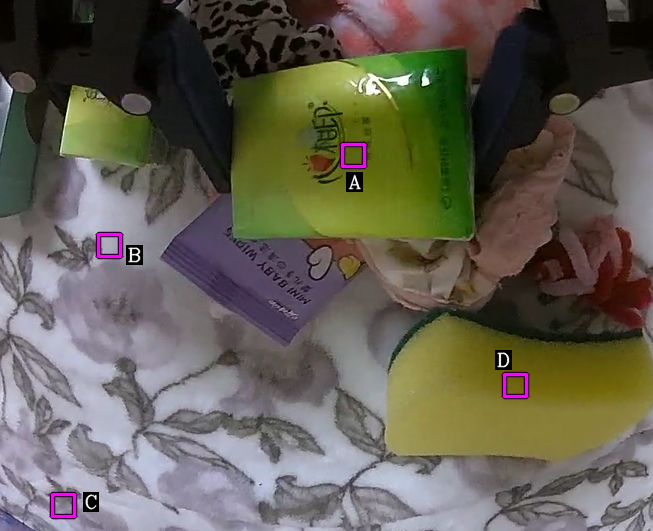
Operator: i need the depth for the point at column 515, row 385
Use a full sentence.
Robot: The camera is separated from the point at column 515, row 385 by 11.3cm.
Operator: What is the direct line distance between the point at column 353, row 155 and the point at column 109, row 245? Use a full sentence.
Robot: The 3D distance between the point at column 353, row 155 and the point at column 109, row 245 comes to 13.3cm.
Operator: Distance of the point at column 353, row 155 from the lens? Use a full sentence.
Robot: From the viewpoint of this photo, the point at column 353, row 155 is 9.7cm away.
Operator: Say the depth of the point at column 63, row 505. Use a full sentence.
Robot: The distance from the camera to the point at column 63, row 505 is 22.9cm.
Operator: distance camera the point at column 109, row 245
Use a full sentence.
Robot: Relative to the camera, the point at column 109, row 245 sits at a depth of 17.5cm.
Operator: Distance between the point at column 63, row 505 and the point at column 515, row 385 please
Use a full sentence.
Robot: In the real scene, the point at column 63, row 505 and the point at column 515, row 385 are separated by 31.4cm, point to point.
